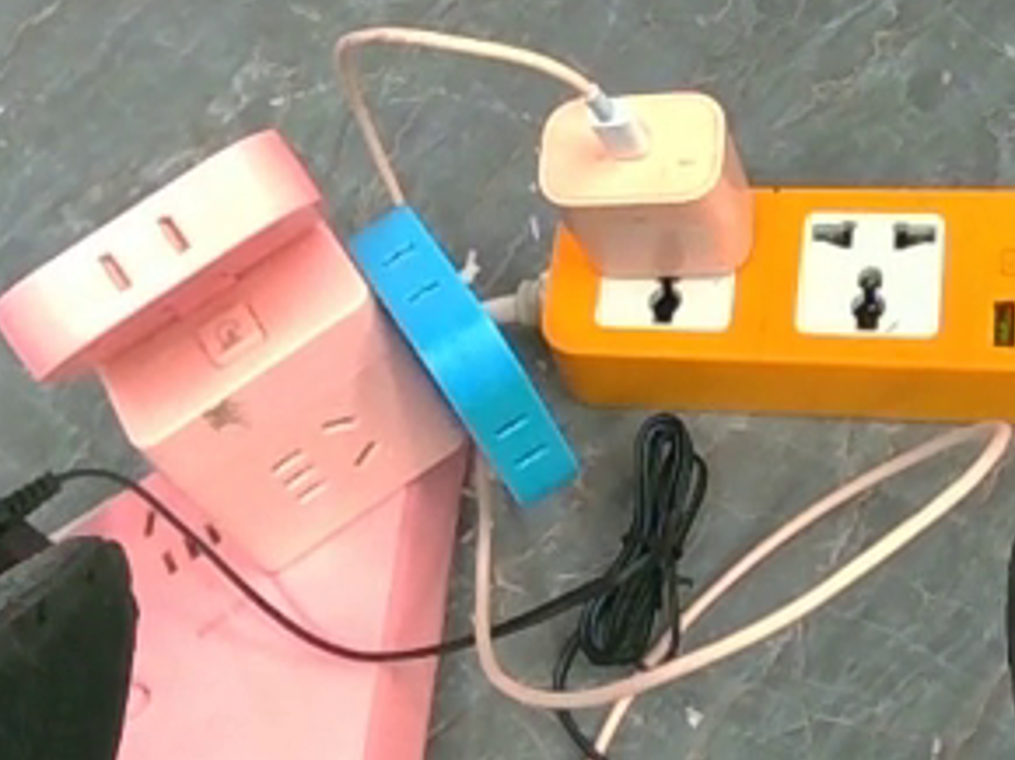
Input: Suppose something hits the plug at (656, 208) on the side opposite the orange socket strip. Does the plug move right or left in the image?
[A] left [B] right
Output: B
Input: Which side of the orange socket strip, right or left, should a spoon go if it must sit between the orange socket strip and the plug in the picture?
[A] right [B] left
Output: B
